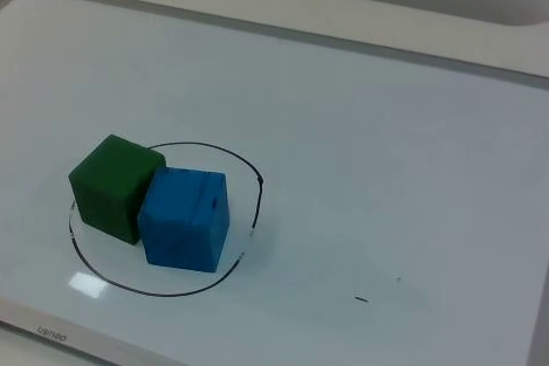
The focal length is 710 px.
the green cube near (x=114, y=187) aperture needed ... 0.054 meters
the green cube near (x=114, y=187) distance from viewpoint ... 0.481 meters
